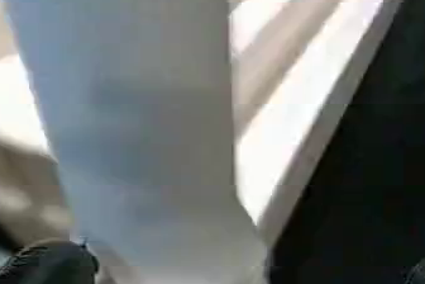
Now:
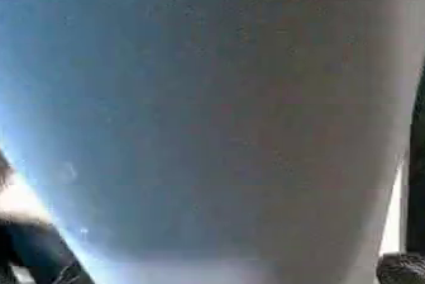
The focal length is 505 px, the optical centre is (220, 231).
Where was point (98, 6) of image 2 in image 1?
out of view
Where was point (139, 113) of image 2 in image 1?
out of view
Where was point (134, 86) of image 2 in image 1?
out of view
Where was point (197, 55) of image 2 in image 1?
out of view
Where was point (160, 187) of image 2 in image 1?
out of view
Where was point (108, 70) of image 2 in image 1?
out of view
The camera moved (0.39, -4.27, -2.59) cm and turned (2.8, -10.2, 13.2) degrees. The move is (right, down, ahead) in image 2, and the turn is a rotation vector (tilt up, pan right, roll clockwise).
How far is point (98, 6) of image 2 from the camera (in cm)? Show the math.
Match in image 1: out of view, so can't triangulate
Depth ≈ 3.5 cm
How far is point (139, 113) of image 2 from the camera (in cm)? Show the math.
Match in image 1: out of view, so can't triangulate
Depth ≈ 4.1 cm
